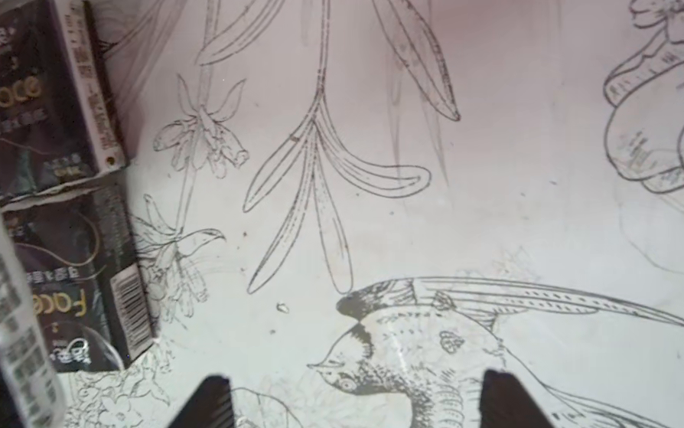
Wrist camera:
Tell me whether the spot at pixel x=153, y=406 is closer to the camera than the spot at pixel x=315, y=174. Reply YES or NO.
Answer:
NO
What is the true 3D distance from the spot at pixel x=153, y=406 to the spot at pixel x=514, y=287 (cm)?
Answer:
15.8 centimeters
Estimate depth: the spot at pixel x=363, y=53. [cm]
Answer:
16.3 centimeters
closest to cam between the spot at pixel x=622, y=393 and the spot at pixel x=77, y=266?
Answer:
the spot at pixel x=622, y=393
